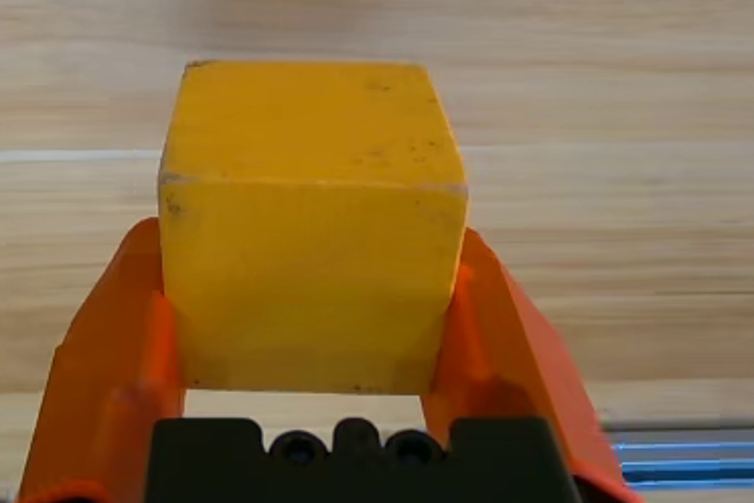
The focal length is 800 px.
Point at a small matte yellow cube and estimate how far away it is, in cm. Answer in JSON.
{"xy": [313, 193], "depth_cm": 10.9}
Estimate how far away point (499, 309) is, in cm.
11.4
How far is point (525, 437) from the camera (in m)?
0.08
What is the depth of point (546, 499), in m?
0.07
